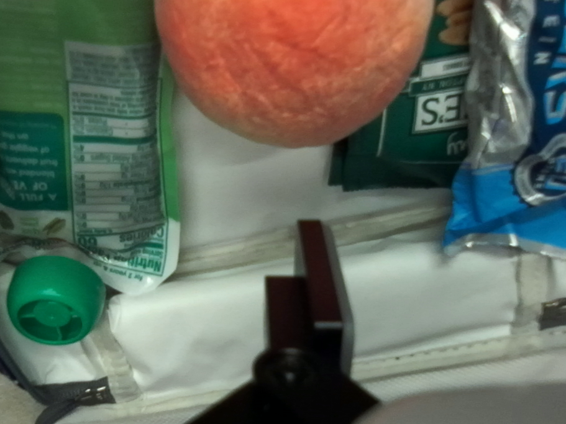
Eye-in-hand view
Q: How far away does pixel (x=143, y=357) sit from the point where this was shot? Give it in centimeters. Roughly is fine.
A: The depth is 25 centimeters.
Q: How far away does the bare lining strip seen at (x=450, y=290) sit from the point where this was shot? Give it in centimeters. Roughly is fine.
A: The depth is 25 centimeters.
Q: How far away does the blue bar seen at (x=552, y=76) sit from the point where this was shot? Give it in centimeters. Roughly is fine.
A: The depth is 21 centimeters.
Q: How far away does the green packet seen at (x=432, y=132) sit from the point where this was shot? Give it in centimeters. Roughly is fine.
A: The depth is 23 centimeters.
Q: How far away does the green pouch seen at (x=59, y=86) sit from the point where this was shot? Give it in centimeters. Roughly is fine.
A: The depth is 20 centimeters.
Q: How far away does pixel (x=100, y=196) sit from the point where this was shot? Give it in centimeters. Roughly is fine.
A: The depth is 22 centimeters.
